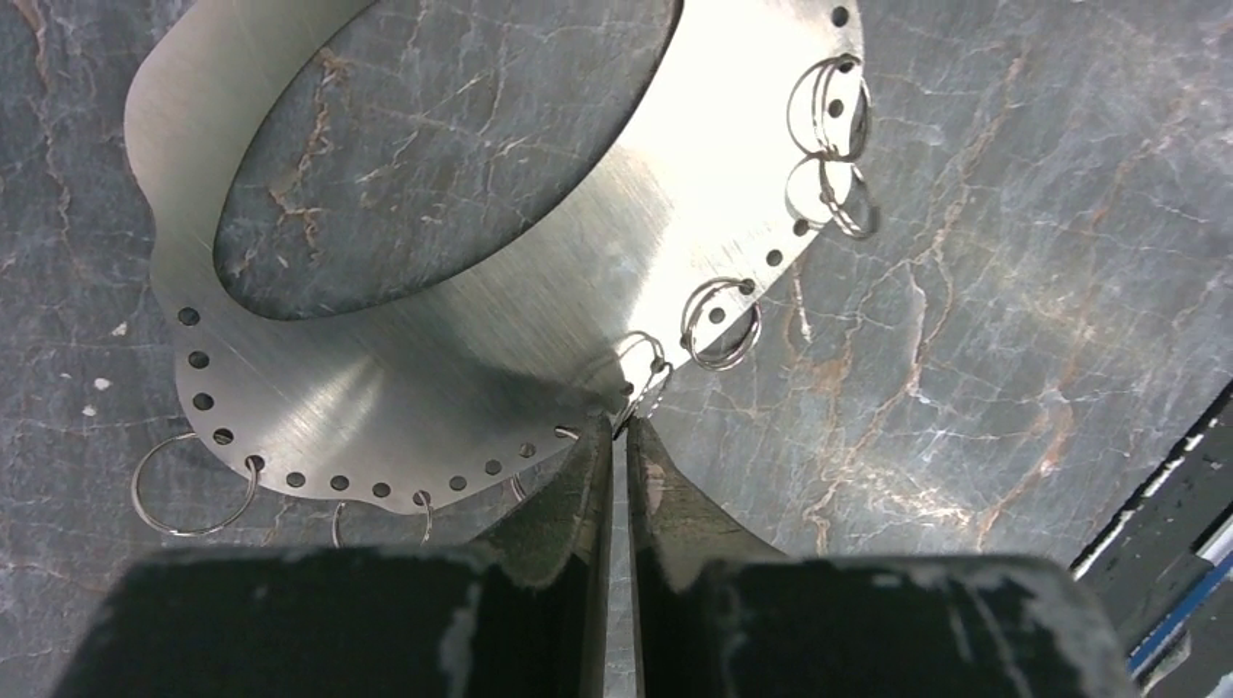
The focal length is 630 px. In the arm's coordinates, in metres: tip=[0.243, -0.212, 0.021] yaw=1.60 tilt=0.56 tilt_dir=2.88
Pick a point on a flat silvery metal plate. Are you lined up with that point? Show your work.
Flat silvery metal plate: at (438, 335)
Spot straight below the gripper: (610, 409)
Offset right in the image ≈ -0.040 m
Offset up in the image ≈ 0.022 m
Image right, in the arm's axes = (cos(yaw), sin(yaw)) = (cos(1.60), sin(1.60)) = (-0.029, 1.000)
Image up, in the arm's axes = (-sin(yaw), cos(yaw)) = (-1.000, -0.029)
Move = offset right · image right + offset up · image up = -0.040 · (-0.029, 1.000) + 0.022 · (-1.000, -0.029) = (-0.021, -0.041) m
Target = tip + move = (0.243, -0.212) + (-0.021, -0.041) = (0.222, -0.253) m
Distance to move = √((-0.021)² + (-0.041)²) = 0.046 m
Lined up (within 0.02 m)? 0.046 ≥ 0.02, so no
